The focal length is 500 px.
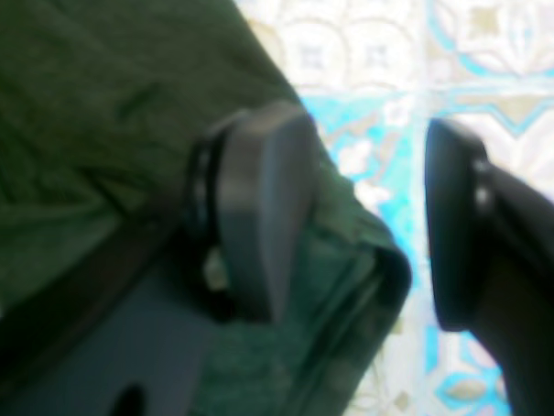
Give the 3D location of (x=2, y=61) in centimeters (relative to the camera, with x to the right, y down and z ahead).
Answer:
(-10.5, -5.7, 20.9)

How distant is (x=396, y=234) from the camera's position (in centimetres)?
21.9

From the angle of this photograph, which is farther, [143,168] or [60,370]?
[143,168]

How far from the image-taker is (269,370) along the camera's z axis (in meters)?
0.22

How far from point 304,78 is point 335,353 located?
0.393 ft

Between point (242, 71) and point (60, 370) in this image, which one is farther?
point (242, 71)

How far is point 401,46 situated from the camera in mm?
214

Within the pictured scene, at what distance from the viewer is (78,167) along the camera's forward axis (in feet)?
0.66

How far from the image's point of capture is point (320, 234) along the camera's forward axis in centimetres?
21.2

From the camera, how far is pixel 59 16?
20.5cm

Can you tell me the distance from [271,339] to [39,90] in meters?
0.13

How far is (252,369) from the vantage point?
0.22 meters

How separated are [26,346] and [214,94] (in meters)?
0.15

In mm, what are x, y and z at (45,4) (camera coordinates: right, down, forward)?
(-91, -81, 210)

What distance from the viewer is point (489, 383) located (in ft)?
0.72

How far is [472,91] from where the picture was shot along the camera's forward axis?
214mm

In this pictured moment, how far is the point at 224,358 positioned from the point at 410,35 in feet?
0.53

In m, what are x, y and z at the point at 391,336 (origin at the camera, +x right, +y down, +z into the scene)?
(0.052, 0.057, 0.222)

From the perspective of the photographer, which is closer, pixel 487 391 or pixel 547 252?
pixel 547 252

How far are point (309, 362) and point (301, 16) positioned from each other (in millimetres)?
150

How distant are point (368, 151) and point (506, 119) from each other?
6.5cm
